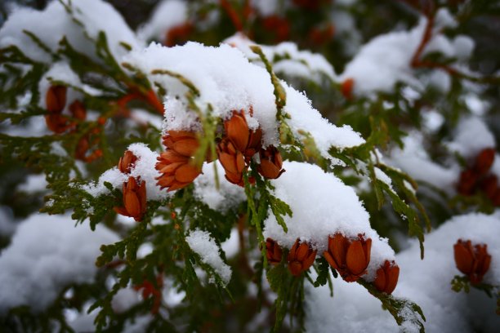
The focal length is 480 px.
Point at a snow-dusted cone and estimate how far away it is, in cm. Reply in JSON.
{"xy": [243, 135], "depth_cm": 11.9}
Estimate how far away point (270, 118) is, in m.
0.130
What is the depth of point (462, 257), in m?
0.164
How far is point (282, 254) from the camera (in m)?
0.147
